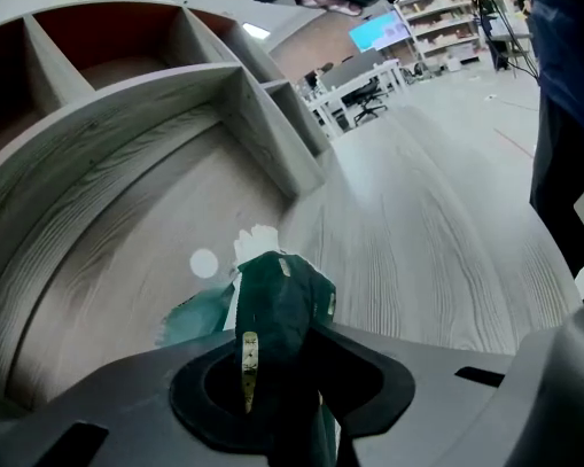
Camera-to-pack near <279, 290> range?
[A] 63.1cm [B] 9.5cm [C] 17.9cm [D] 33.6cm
B
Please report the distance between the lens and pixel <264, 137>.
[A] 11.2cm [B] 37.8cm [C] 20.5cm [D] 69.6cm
B
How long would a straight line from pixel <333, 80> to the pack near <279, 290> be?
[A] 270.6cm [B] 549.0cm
A
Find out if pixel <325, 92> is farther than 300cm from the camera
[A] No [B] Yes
A
